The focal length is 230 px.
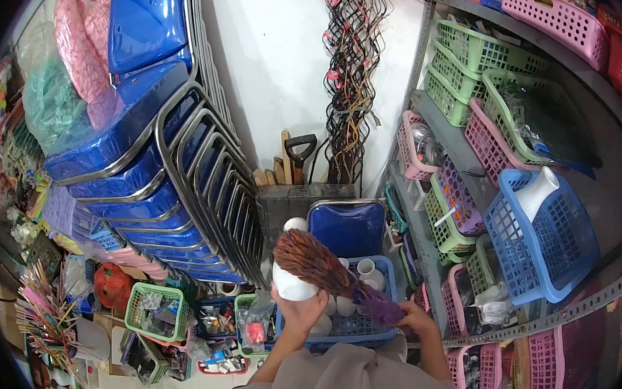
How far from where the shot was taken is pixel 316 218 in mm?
937

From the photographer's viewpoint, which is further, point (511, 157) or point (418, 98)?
point (418, 98)

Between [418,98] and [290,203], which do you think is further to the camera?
[290,203]

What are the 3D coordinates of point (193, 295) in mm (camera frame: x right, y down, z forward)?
(-809, 686, 1286)

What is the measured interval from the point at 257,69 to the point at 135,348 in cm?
173.5

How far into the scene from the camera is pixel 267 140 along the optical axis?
1.102 meters

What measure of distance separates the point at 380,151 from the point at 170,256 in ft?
3.706

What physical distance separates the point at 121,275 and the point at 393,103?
194.7 cm

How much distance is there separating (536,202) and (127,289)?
1.981 m

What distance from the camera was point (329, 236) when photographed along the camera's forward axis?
0.937 m

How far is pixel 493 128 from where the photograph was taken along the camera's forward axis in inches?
18.00

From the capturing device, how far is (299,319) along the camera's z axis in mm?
432

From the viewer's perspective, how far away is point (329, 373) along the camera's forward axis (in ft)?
0.859

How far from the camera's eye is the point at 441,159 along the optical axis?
0.808 metres

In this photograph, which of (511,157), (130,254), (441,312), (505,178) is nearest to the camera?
(505,178)

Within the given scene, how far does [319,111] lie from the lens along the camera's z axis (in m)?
0.958

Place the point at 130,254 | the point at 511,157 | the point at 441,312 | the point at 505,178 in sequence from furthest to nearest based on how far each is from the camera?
the point at 130,254, the point at 441,312, the point at 511,157, the point at 505,178

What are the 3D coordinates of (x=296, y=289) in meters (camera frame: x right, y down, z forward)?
(-0.029, 0.179, 0.404)

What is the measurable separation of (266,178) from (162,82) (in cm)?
72.2

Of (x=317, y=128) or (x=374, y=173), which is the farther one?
(x=374, y=173)

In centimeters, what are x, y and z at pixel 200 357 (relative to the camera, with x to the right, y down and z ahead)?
(-68.5, 98.2, 98.8)

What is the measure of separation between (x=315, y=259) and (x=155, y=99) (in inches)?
17.28

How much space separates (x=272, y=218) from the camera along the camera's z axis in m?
1.076
